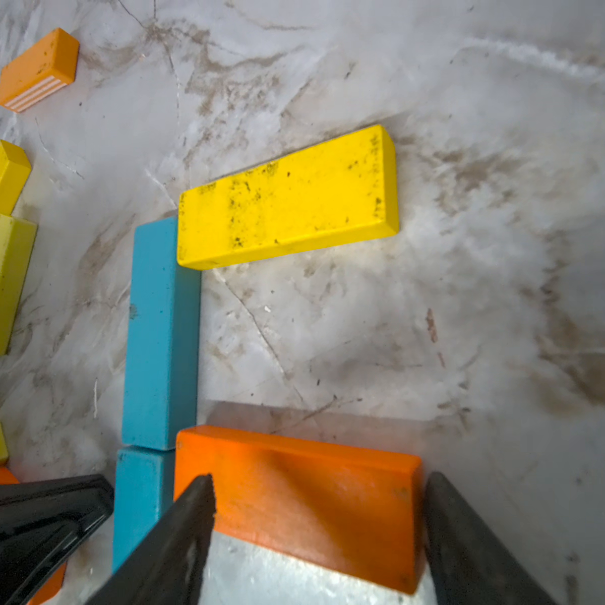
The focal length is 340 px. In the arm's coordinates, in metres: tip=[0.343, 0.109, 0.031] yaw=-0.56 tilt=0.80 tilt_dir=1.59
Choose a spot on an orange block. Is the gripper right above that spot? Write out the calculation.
Orange block: at (302, 497)
Going straight down, the gripper lands at: (325, 491)
Gap right in the image ≈ -0.008 m
Gap up in the image ≈ -0.003 m
Image right, in the arm's axes = (cos(yaw), sin(yaw)) = (cos(-0.56), sin(-0.56)) = (0.847, -0.531)
Image up, in the arm's axes = (-sin(yaw), cos(yaw)) = (0.531, 0.847)
Move = gap right × image right + gap up × image up = -0.008 × (0.847, -0.531) + (-0.003) × (0.531, 0.847) = (-0.008, 0.002) m
Target = tip + move = (0.343, 0.109) + (-0.008, 0.002) = (0.335, 0.111) m
Distance to move = √((-0.008)² + 0.002²) = 0.008 m
Lined up (within 0.02 m)? 0.008 < 0.02, so yes
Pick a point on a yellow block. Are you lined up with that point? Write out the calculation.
Yellow block: at (287, 197)
Going straight down, the gripper lands at: (325, 491)
Gap right in the image ≈ -0.013 m
Gap up in the image ≈ 0.085 m
Image right, in the arm's axes = (cos(yaw), sin(yaw)) = (cos(-0.56), sin(-0.56)) = (0.847, -0.531)
Image up, in the arm's axes = (-sin(yaw), cos(yaw)) = (0.531, 0.847)
Move = gap right × image right + gap up × image up = -0.013 × (0.847, -0.531) + 0.085 × (0.531, 0.847) = (0.034, 0.079) m
Target = tip + move = (0.343, 0.109) + (0.034, 0.079) = (0.377, 0.188) m
Distance to move = √(0.034² + 0.079²) = 0.086 m
Lined up (within 0.02 m)? 0.086 ≥ 0.02, so no
